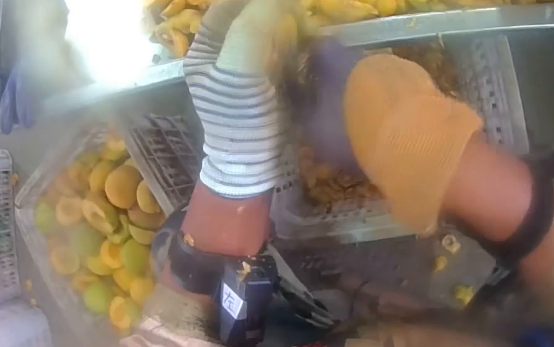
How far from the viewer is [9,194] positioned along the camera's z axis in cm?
99.8

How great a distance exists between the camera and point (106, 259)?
641mm

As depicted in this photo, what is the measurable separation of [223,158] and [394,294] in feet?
1.993

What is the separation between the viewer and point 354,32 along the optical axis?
0.267 m

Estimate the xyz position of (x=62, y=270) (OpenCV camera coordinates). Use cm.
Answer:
(-44.1, 20.3, 67.8)

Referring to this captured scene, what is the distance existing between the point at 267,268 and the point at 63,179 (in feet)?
1.842

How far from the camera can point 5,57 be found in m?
0.394

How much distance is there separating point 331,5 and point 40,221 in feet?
2.304

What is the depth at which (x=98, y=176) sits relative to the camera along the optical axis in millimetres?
602

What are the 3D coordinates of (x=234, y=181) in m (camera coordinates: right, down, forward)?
(-0.027, 0.005, 0.242)

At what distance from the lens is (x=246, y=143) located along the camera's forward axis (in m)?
0.232

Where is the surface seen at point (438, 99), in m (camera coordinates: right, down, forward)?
(0.096, -0.043, 0.208)

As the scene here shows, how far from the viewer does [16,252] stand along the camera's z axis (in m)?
1.047

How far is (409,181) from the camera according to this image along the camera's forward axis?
20.0 centimetres

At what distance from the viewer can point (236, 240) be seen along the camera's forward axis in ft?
0.853
